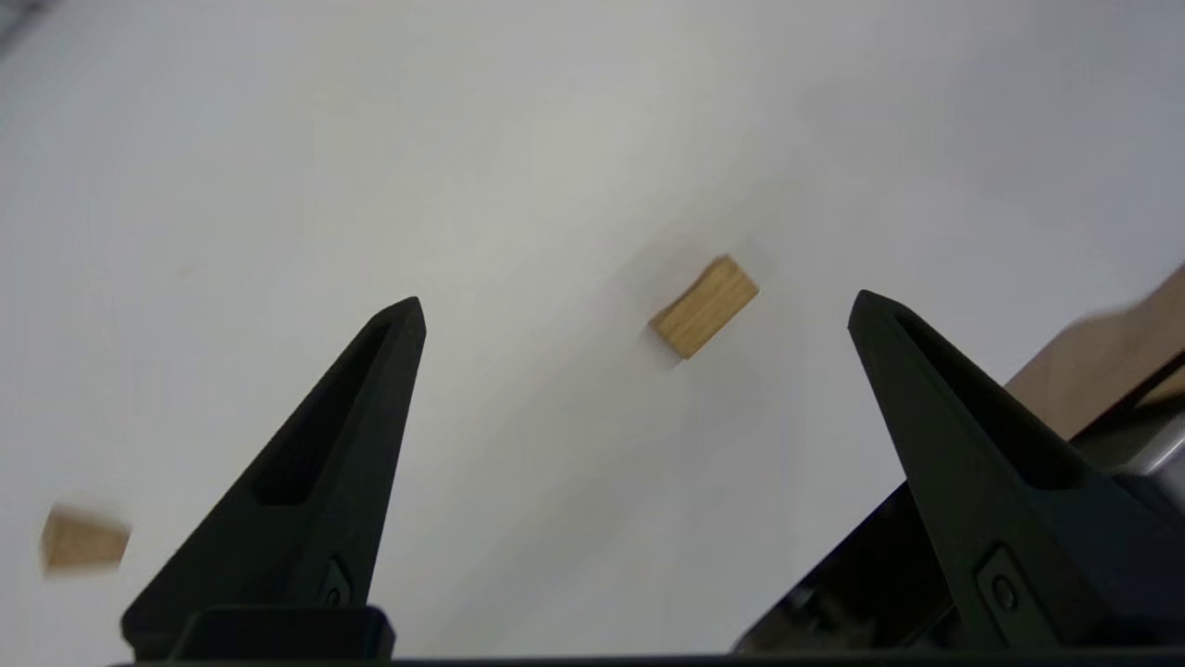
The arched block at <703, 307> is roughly 0.030 m across.
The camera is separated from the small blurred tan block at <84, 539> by 0.356 m.
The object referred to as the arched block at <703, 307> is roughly 0.062 m long.
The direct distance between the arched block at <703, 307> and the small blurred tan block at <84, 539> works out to 0.394 m.
